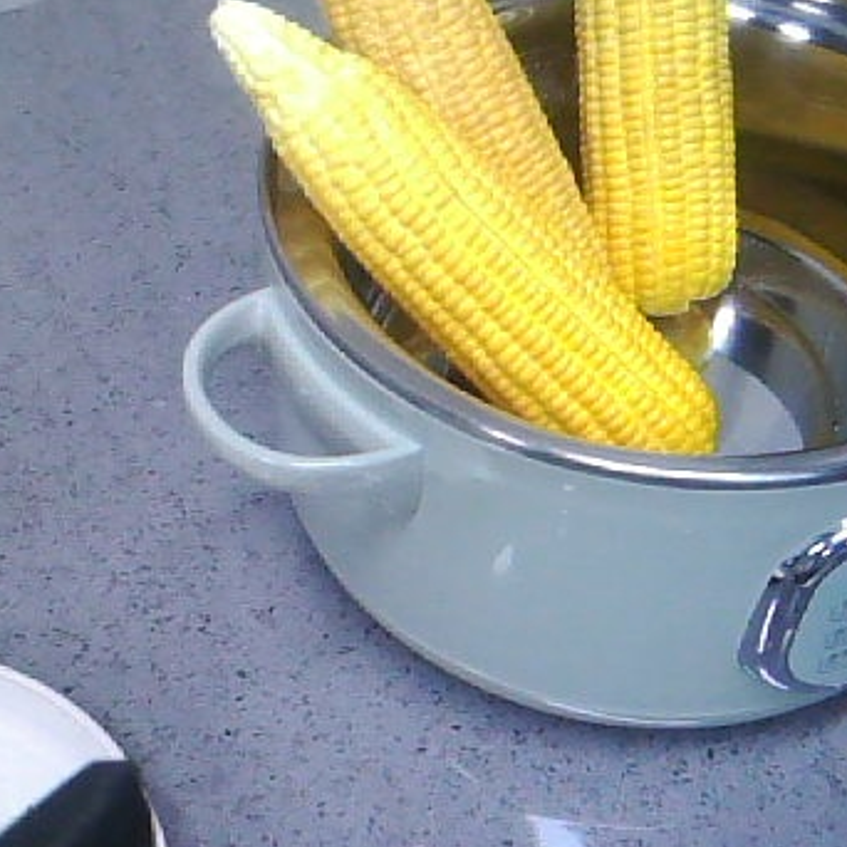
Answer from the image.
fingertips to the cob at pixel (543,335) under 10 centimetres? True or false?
false
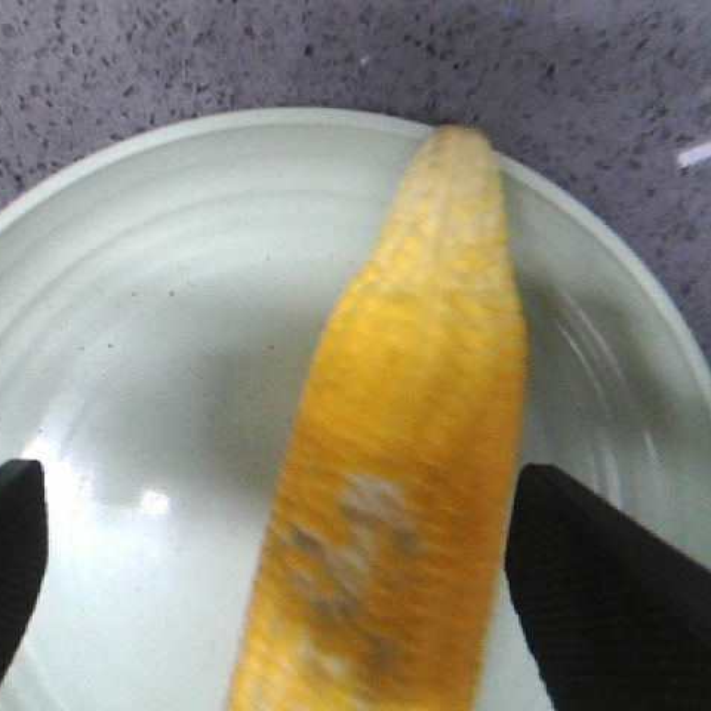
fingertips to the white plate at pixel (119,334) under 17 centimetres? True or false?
true
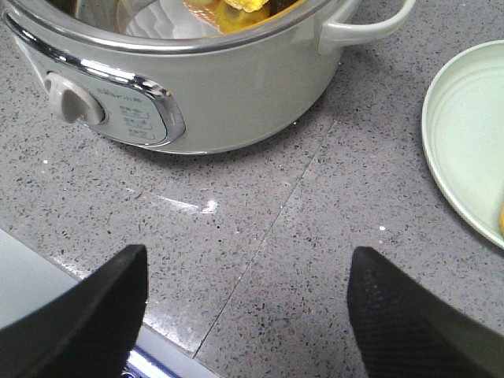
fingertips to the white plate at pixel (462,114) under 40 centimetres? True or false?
true
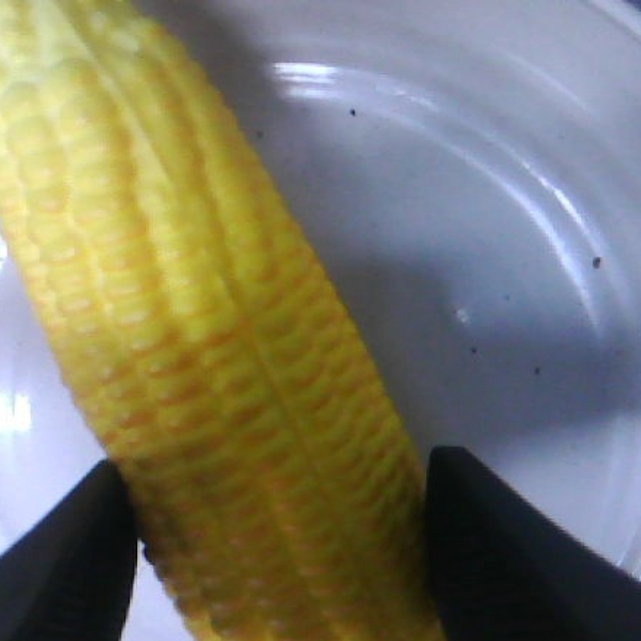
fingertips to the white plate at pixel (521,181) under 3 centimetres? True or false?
false
